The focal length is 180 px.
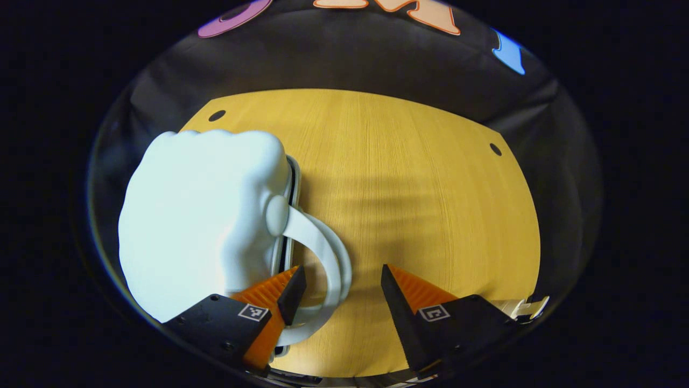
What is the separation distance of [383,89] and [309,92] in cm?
20.2

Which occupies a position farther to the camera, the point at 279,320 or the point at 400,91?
the point at 400,91

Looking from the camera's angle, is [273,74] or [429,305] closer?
[429,305]

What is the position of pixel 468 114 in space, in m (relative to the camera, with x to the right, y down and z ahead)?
(0.401, -0.306, 0.385)

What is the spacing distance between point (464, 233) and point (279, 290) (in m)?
0.287

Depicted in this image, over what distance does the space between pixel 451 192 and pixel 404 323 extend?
278 mm

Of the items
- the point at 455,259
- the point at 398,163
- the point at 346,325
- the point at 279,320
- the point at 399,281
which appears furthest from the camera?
the point at 398,163

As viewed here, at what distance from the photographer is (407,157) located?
11.50 inches

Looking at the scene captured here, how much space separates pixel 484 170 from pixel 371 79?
1.273 feet

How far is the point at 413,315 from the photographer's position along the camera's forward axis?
0.061 meters

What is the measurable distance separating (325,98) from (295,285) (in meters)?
0.438

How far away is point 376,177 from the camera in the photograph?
265 mm

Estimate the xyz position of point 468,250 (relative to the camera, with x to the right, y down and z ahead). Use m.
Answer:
(0.209, 0.100, 0.223)

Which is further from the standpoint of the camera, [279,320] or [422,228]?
[422,228]

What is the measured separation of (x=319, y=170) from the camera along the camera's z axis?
0.262 m

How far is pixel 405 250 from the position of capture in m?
0.218

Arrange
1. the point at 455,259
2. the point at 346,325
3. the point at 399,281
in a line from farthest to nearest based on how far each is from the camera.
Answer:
1. the point at 455,259
2. the point at 346,325
3. the point at 399,281

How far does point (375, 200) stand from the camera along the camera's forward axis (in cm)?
24.7

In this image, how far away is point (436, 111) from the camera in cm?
39.2

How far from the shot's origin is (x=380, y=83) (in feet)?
1.178

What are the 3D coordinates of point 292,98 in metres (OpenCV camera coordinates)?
(-0.131, -0.286, 0.357)

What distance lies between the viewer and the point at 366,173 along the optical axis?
0.266 metres

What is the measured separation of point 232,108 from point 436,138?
53.9 centimetres
